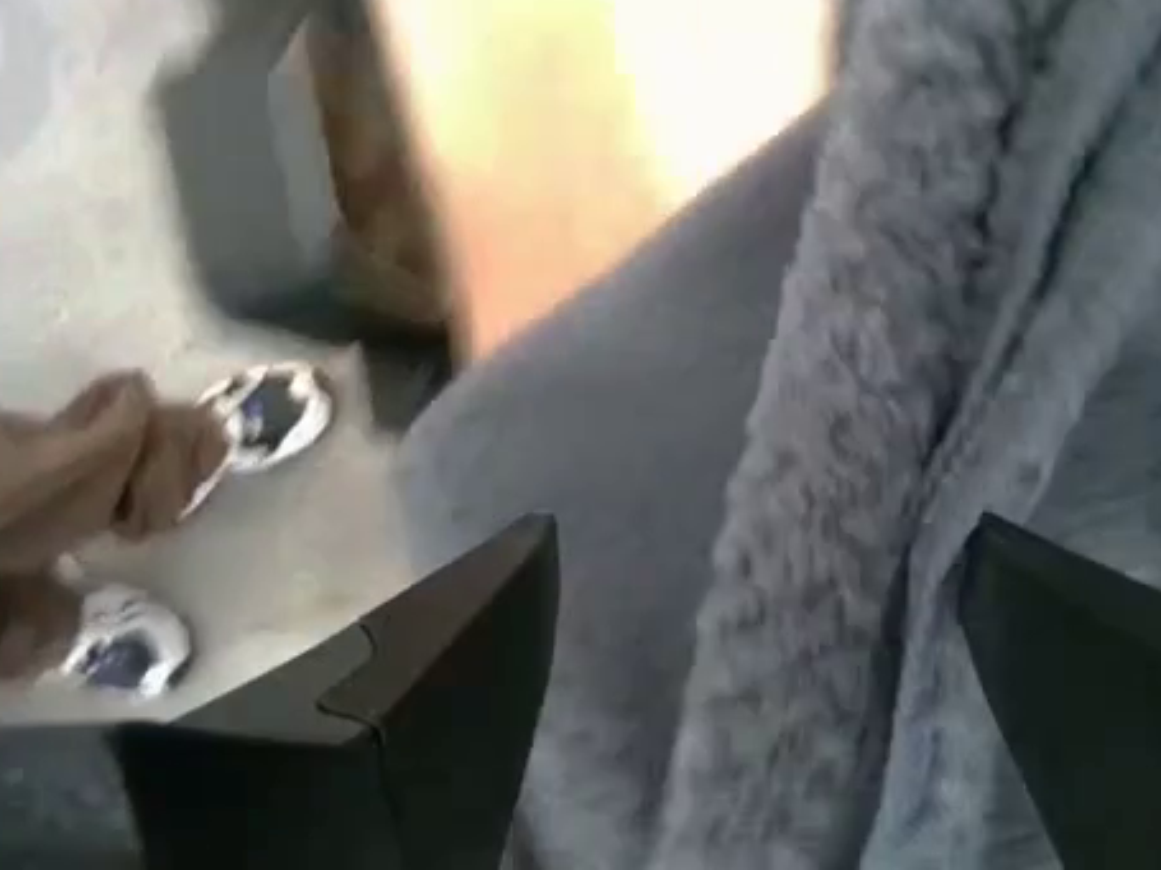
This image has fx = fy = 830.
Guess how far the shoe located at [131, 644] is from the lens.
approximately 95.6 cm
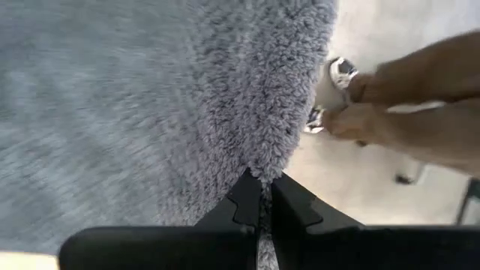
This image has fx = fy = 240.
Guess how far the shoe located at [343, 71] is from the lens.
approximately 25.3 cm
